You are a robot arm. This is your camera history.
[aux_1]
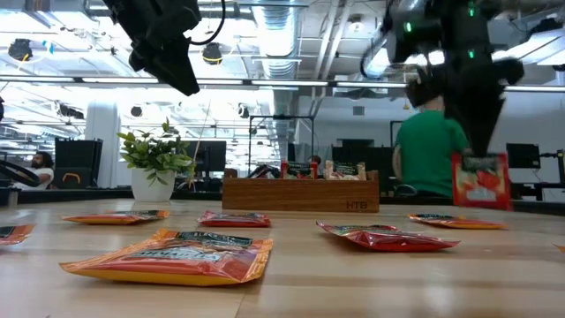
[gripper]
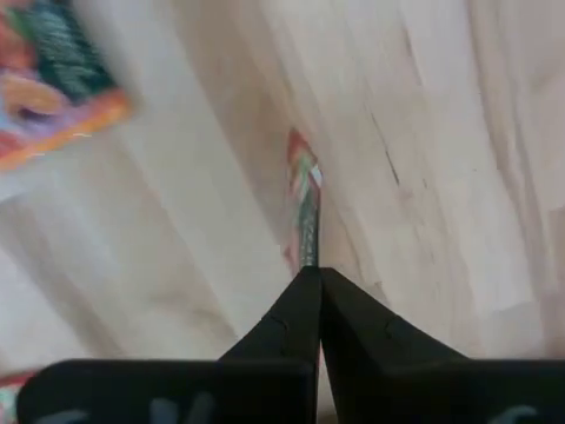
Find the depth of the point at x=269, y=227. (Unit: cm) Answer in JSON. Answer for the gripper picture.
{"answer_cm": 19.1}
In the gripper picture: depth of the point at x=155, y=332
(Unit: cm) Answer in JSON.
{"answer_cm": 21.7}
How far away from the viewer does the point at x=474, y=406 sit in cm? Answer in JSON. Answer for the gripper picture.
{"answer_cm": 3.6}
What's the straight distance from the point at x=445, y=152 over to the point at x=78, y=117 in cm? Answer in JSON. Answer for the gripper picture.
{"answer_cm": 16.6}
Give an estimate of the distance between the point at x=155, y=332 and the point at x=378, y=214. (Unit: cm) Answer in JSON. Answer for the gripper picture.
{"answer_cm": 14.0}
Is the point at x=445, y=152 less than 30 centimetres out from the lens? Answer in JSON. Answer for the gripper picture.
{"answer": true}
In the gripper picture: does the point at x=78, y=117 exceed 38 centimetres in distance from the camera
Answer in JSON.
{"answer": false}
